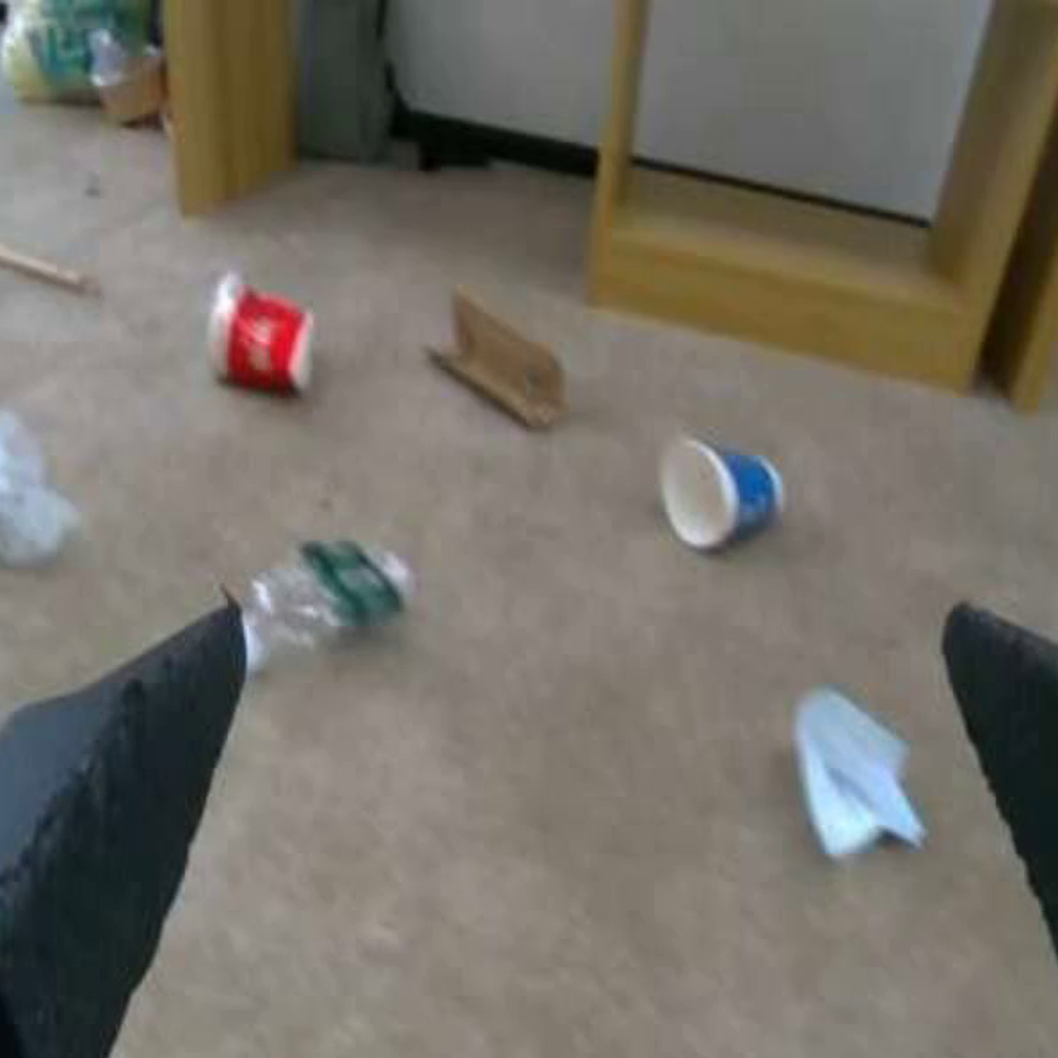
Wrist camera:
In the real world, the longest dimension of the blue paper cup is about 12.1 centimetres.
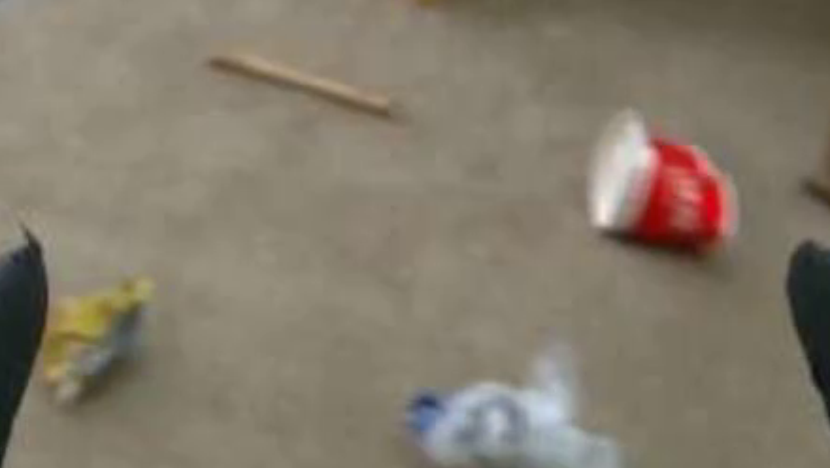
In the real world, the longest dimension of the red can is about 14.4 centimetres.
